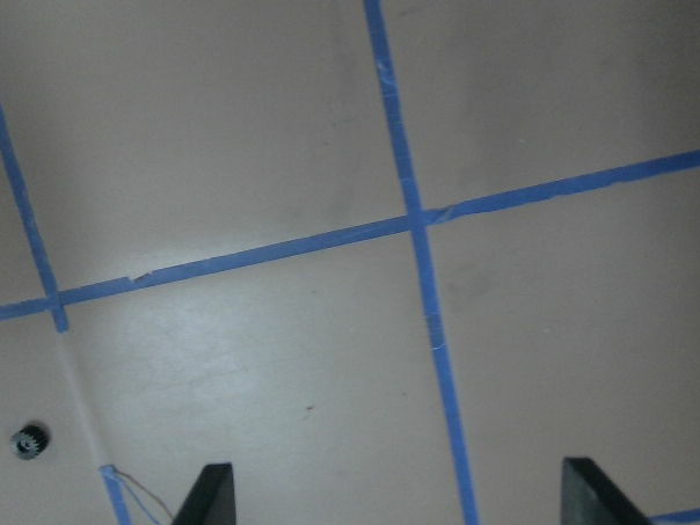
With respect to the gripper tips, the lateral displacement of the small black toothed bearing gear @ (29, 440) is 9.4 in left.
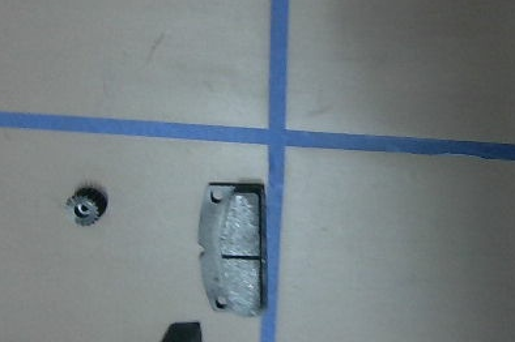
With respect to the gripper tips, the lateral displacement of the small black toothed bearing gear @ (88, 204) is 6.4 in left.
